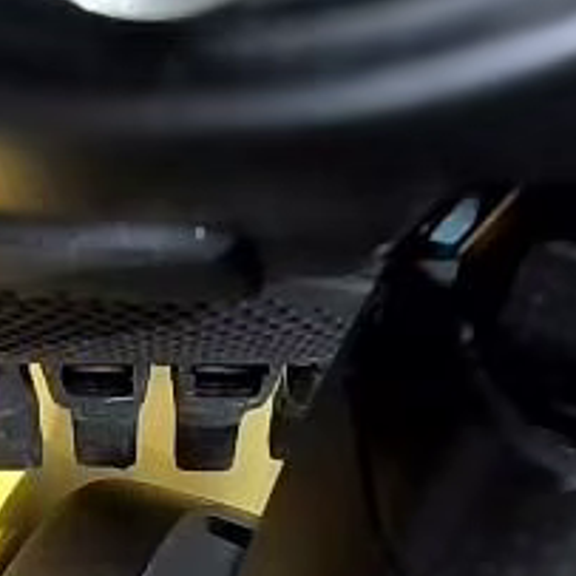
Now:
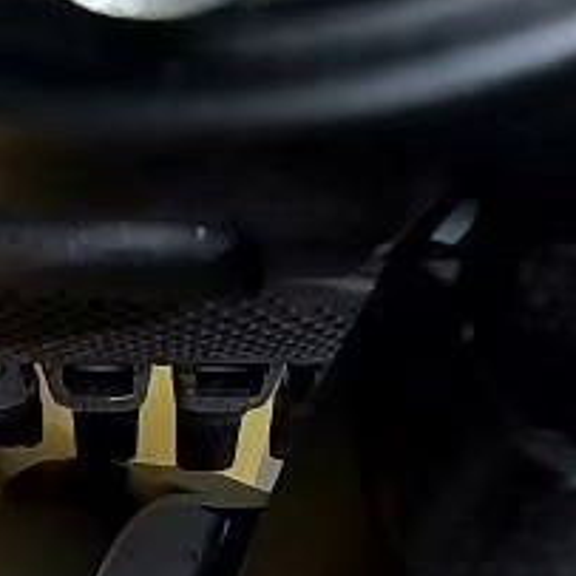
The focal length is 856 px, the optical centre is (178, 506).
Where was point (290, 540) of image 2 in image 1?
on the gripper
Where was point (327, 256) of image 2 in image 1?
on the gripper
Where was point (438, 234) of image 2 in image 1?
on the gripper
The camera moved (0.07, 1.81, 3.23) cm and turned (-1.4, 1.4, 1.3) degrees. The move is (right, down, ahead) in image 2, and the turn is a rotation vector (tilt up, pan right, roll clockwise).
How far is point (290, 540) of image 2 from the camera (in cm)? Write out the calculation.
Same point in image 1: it moves with the camera, so can't triangulate
Estimated depth ≈ 6.4 cm
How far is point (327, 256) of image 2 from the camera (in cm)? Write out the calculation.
Same point in image 1: it moves with the camera, so can't triangulate
Estimated depth ≈ 6.1 cm
